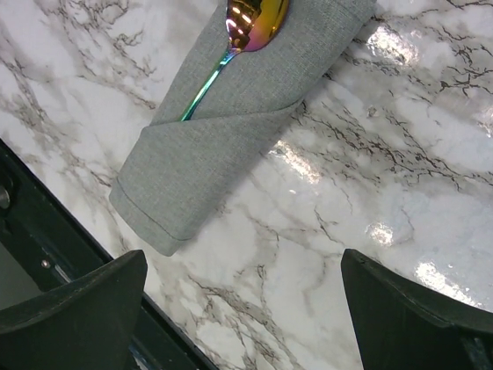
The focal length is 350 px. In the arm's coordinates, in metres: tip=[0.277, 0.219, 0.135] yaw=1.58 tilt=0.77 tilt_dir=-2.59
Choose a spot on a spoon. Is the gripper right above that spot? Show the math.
Spoon: at (255, 21)
Going straight down, the gripper lands at: (320, 205)
Gap right in the image ≈ -0.035 m
Gap up in the image ≈ 0.119 m
Image right, in the arm's axes = (cos(yaw), sin(yaw)) = (cos(1.58), sin(1.58)) = (-0.009, 1.000)
Image up, in the arm's axes = (-sin(yaw), cos(yaw)) = (-1.000, -0.009)
Move = gap right × image right + gap up × image up = -0.035 × (-0.009, 1.000) + 0.119 × (-1.000, -0.009) = (-0.119, -0.036) m
New position = tip + move = (0.277, 0.219) + (-0.119, -0.036) = (0.158, 0.183) m
Length of the move = √((-0.119)² + (-0.036)²) = 0.124 m
Lined up (within 0.02 m)? 0.124 ≥ 0.02, so no
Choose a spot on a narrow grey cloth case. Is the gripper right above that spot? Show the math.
Narrow grey cloth case: at (182, 164)
Going straight down, the gripper lands at: (320, 205)
Gap right in the image ≈ -0.104 m
Gap up in the image ≈ 0.029 m
Image right, in the arm's axes = (cos(yaw), sin(yaw)) = (cos(1.58), sin(1.58)) = (-0.009, 1.000)
Image up, in the arm's axes = (-sin(yaw), cos(yaw)) = (-1.000, -0.009)
Move = gap right × image right + gap up × image up = -0.104 × (-0.009, 1.000) + 0.029 × (-1.000, -0.009) = (-0.028, -0.104) m
New position = tip + move = (0.277, 0.219) + (-0.028, -0.104) = (0.249, 0.115) m
Length of the move = √((-0.028)² + (-0.104)²) = 0.108 m
Lined up (within 0.02 m)? 0.108 ≥ 0.02, so no
